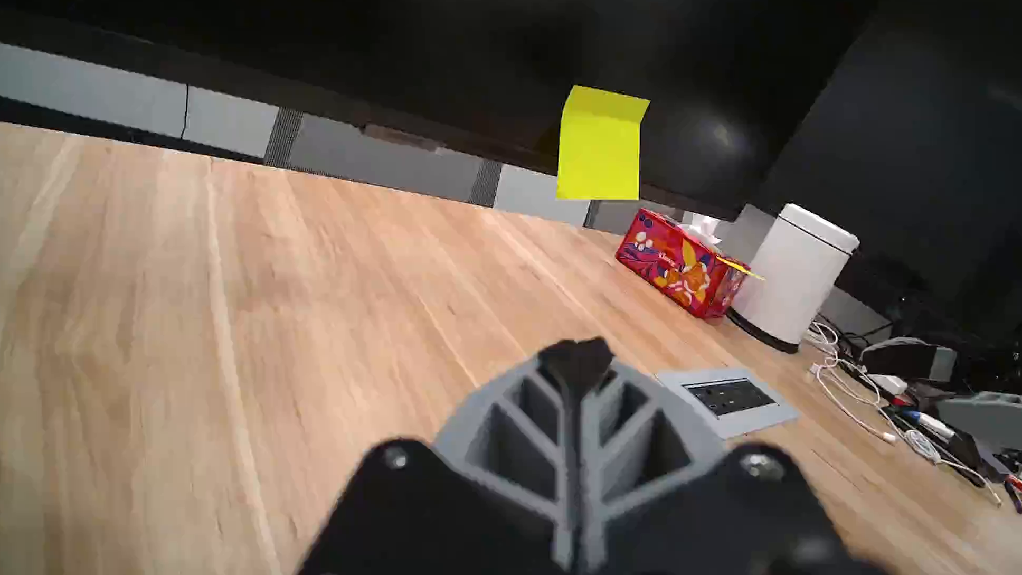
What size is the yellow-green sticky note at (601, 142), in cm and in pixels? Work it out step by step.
True size: about 7.6 cm
Endpoints: (595, 198), (607, 91)
Size in the image = sqrt((607 - 595)^2 + (198 - 91)^2) = 108 px
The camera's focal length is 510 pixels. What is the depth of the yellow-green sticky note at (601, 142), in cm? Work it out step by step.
Distance from the camera = focal length * true size / size in the image = 510 * 7.6 / 108 = 35.9 cm
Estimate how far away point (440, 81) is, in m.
0.255
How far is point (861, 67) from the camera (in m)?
1.338
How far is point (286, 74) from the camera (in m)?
0.211
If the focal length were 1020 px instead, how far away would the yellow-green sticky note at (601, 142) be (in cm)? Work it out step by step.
Distance from the camera = focal length * true size / size in the image = 1020 * 7.6 / 108 = 71.8 cm
